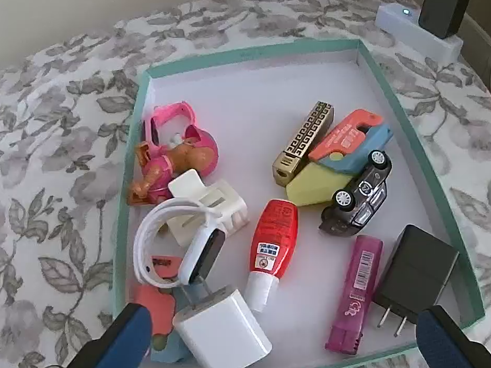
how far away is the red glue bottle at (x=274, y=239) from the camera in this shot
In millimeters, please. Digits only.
203
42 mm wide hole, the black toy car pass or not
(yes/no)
yes
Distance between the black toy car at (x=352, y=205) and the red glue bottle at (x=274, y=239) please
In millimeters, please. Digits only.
54
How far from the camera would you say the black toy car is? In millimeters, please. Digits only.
199
